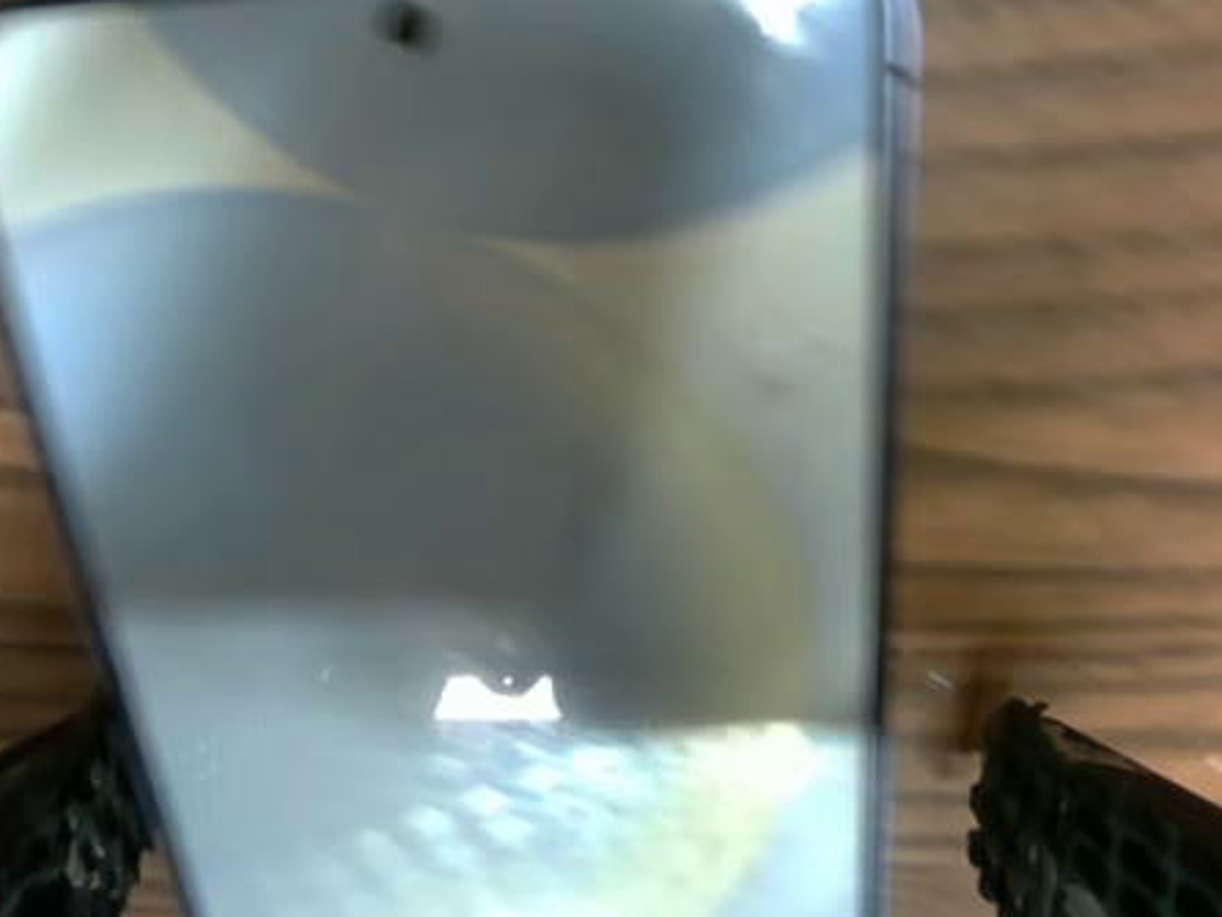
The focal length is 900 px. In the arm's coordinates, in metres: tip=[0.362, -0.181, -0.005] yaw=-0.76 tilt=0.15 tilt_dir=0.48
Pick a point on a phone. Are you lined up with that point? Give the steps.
Phone: pixel (437, 221)
Going straight down, the gripper lands at: (567, 757)
Offset right in the image ≈ -0.011 m
Offset up in the image ≈ 0.055 m
Image right, in the arm's axes = (cos(yaw), sin(yaw)) = (cos(-0.76), sin(-0.76)) = (0.725, -0.689)
Image up, in the arm's axes = (-sin(yaw), cos(yaw)) = (0.689, 0.725)
Move = offset right * image right + offset up * image up = -0.011 * (0.725, -0.689) + 0.055 * (0.689, 0.725) = (0.030, 0.047) m
Target = tip + move = (0.362, -0.181) + (0.030, 0.047) = (0.392, -0.134) m
Distance to move = sqrt(0.030^2 + 0.047^2) = 0.056 m
Lined up (within 0.02 m)? 0.056 >= 0.02, so no
